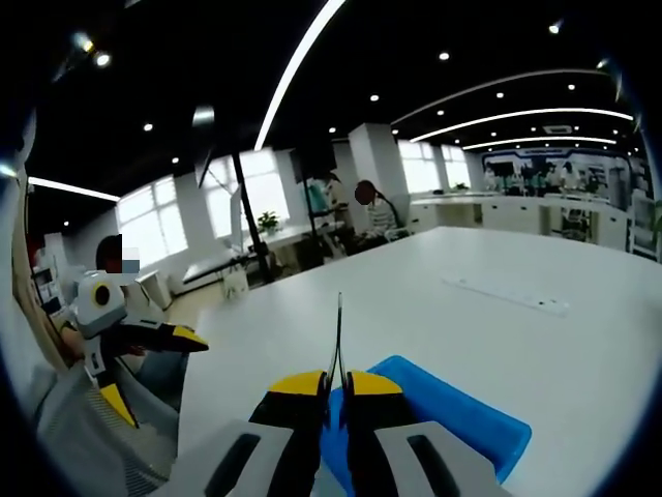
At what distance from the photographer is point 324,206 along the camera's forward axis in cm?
185.7

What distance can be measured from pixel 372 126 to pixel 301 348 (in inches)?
171.35

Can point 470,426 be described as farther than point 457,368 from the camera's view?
No

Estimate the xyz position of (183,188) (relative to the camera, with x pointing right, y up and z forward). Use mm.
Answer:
(-2990, 1526, 3388)

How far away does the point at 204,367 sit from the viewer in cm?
31.8

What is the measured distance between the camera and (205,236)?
12.287 ft

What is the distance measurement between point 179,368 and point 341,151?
4948 millimetres

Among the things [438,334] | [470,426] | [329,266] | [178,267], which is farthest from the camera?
[178,267]

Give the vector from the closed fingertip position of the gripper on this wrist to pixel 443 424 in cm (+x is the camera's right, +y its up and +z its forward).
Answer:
(10.3, -9.2, 2.5)

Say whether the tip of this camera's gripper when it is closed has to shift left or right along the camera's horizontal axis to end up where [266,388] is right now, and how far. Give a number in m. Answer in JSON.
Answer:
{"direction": "left", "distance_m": 0.098}

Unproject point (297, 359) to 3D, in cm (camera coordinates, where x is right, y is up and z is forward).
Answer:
(-5.7, -14.8, 31.6)

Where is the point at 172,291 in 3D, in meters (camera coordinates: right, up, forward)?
(-3.310, -0.530, 3.550)

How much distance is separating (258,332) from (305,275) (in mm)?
331

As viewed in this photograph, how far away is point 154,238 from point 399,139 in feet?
20.120

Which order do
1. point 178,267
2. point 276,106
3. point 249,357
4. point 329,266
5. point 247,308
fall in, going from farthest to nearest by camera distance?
point 178,267
point 276,106
point 329,266
point 247,308
point 249,357

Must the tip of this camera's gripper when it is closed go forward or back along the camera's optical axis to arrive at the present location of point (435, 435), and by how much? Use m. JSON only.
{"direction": "back", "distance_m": 0.080}

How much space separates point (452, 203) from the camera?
2.717m

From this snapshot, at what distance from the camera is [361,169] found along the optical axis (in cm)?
410.9

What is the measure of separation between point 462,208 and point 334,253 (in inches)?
90.23

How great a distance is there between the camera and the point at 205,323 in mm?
498

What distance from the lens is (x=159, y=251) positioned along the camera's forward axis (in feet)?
10.938

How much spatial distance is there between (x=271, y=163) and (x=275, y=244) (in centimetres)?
291.3

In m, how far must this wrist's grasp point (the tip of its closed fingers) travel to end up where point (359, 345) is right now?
0.210

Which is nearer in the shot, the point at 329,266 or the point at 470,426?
the point at 470,426

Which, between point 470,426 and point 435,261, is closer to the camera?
point 470,426

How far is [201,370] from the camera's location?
0.308 m

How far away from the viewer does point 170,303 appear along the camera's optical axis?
3.250 metres
